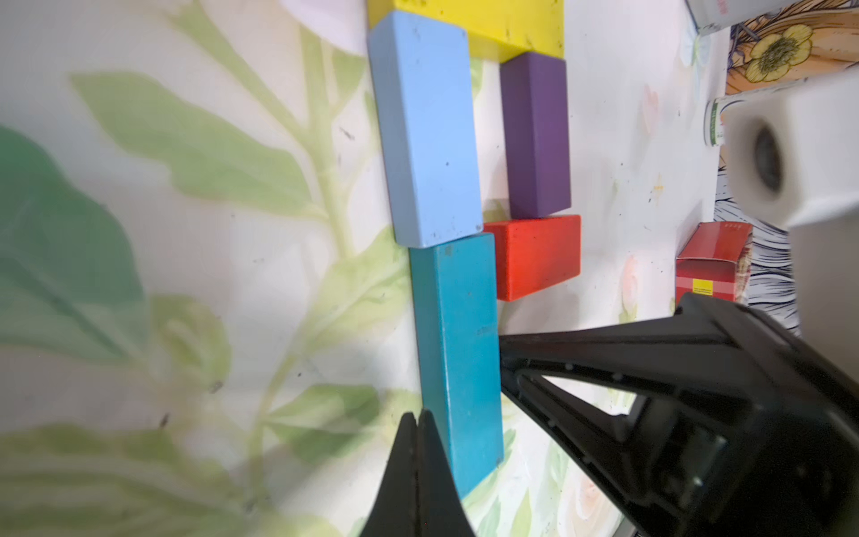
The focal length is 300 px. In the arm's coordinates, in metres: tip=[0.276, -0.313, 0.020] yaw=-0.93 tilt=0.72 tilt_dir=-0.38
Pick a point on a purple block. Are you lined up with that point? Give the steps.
Purple block: pixel (532, 73)
Going straight down, the gripper lands at: (394, 406)
Offset right in the image ≈ 0.057 m
Offset up in the image ≈ 0.116 m
Image right, in the arm's axes = (cos(yaw), sin(yaw)) = (cos(-0.93), sin(-0.93)) = (0.598, -0.802)
Image up, in the arm's axes = (-sin(yaw), cos(yaw)) = (0.802, 0.598)
Move = offset right * image right + offset up * image up = 0.057 * (0.598, -0.802) + 0.116 * (0.802, 0.598) = (0.127, 0.024) m
Target = tip + move = (0.276, -0.313) + (0.127, 0.024) = (0.403, -0.289) m
Length of the move = sqrt(0.127^2 + 0.024^2) = 0.129 m
Lined up (within 0.02 m)? 0.129 >= 0.02, so no
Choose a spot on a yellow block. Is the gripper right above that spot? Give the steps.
Yellow block: pixel (508, 27)
Going straight down, the gripper lands at: (394, 406)
Offset right in the image ≈ 0.042 m
Offset up in the image ≈ 0.126 m
Image right, in the arm's axes = (cos(yaw), sin(yaw)) = (cos(-0.93), sin(-0.93)) = (0.598, -0.802)
Image up, in the arm's axes = (-sin(yaw), cos(yaw)) = (0.802, 0.598)
Move = offset right * image right + offset up * image up = 0.042 * (0.598, -0.802) + 0.126 * (0.802, 0.598) = (0.126, 0.042) m
Target = tip + move = (0.276, -0.313) + (0.126, 0.042) = (0.402, -0.271) m
Length of the move = sqrt(0.126^2 + 0.042^2) = 0.133 m
Lined up (within 0.02 m)? 0.133 >= 0.02, so no
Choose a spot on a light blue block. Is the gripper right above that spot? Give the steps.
Light blue block: pixel (418, 49)
Going straight down, the gripper lands at: (394, 406)
Offset right in the image ≈ 0.002 m
Offset up in the image ≈ 0.107 m
Image right, in the arm's axes = (cos(yaw), sin(yaw)) = (cos(-0.93), sin(-0.93)) = (0.598, -0.802)
Image up, in the arm's axes = (-sin(yaw), cos(yaw)) = (0.802, 0.598)
Move = offset right * image right + offset up * image up = 0.002 * (0.598, -0.802) + 0.107 * (0.802, 0.598) = (0.087, 0.062) m
Target = tip + move = (0.276, -0.313) + (0.087, 0.062) = (0.363, -0.251) m
Length of the move = sqrt(0.087^2 + 0.062^2) = 0.107 m
Lined up (within 0.02 m)? 0.107 >= 0.02, so no
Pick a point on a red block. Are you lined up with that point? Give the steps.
Red block: pixel (538, 247)
Going straight down, the gripper lands at: (394, 406)
Offset right in the image ≈ 0.064 m
Offset up in the image ≈ 0.051 m
Image right, in the arm's axes = (cos(yaw), sin(yaw)) = (cos(-0.93), sin(-0.93)) = (0.598, -0.802)
Image up, in the arm's axes = (-sin(yaw), cos(yaw)) = (0.802, 0.598)
Move = offset right * image right + offset up * image up = 0.064 * (0.598, -0.802) + 0.051 * (0.802, 0.598) = (0.079, -0.021) m
Target = tip + move = (0.276, -0.313) + (0.079, -0.021) = (0.355, -0.334) m
Length of the move = sqrt(0.079^2 + (-0.021)^2) = 0.082 m
Lined up (within 0.02 m)? 0.082 >= 0.02, so no
